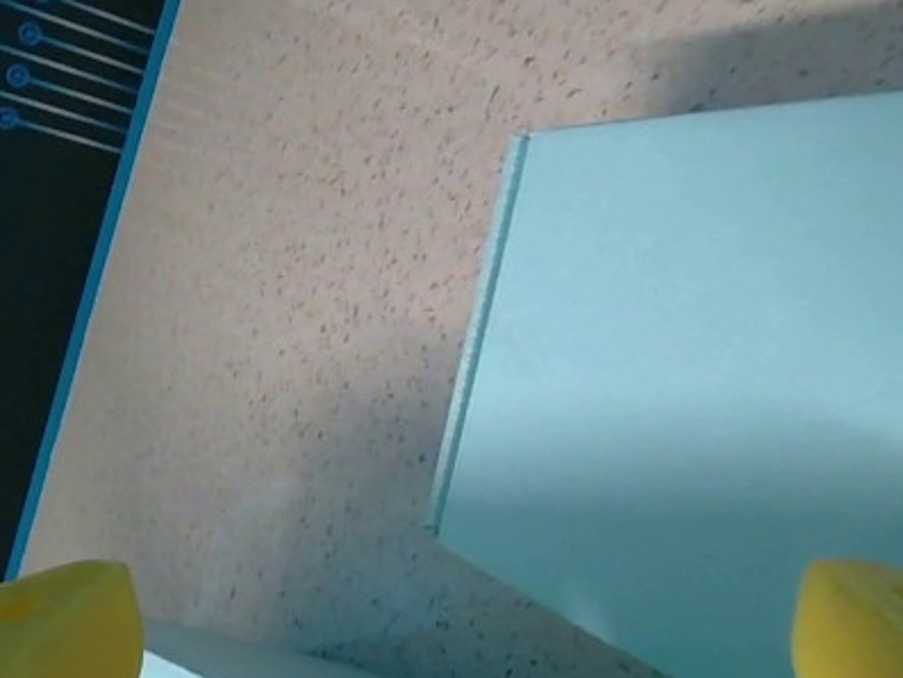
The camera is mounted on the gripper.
Operator: The paper box @ (833, 378) — depth?
Robot: 5.4 inches.
Operator: Is the paper box @ (833, 378) on the gripper's line, within 1 inch?
Robot: No.
